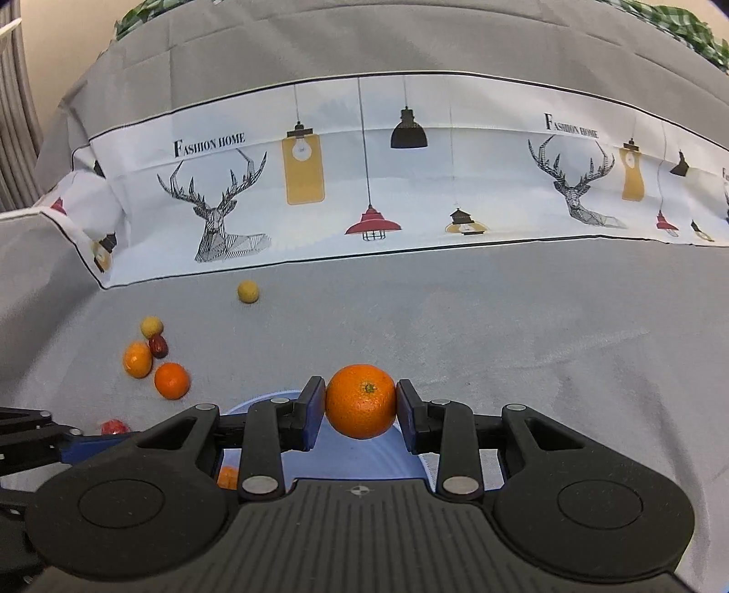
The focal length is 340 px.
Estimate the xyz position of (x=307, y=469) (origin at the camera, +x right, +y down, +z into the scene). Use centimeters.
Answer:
(-4.3, 12.9, 24.5)

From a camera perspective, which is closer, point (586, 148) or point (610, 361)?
point (610, 361)

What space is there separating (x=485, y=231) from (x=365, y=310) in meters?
0.229

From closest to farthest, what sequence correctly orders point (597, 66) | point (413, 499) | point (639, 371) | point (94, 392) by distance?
1. point (413, 499)
2. point (639, 371)
3. point (94, 392)
4. point (597, 66)

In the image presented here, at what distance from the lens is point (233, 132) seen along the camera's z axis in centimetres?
47.2

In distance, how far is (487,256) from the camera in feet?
1.418

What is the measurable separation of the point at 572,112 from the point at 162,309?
71.5cm

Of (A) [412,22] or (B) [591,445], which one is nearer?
(B) [591,445]

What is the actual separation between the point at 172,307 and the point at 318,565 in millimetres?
443

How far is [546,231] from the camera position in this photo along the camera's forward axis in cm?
46.4

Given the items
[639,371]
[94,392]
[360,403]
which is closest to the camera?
[360,403]

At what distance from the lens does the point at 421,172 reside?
501mm

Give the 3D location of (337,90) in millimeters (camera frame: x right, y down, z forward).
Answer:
(-36, -327, 444)

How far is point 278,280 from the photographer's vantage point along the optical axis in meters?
0.428

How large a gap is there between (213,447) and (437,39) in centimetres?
56.9

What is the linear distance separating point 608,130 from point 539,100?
0.524 ft

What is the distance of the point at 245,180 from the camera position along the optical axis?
50.5cm

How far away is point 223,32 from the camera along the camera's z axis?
38.6 centimetres

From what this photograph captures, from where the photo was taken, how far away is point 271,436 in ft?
0.256

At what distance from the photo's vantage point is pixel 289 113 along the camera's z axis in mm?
462

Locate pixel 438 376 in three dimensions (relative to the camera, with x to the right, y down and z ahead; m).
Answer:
(0.072, 0.066, 0.306)

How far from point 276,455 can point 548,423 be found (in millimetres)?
71

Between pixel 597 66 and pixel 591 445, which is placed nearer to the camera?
pixel 591 445
